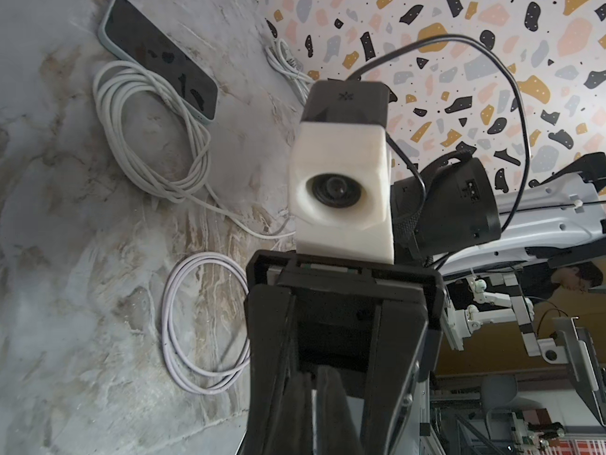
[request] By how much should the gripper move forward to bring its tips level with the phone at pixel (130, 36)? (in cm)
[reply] 32.8 cm.
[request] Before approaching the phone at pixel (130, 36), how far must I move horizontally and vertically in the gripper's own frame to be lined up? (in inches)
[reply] 8.1 in left; 3.6 in up.
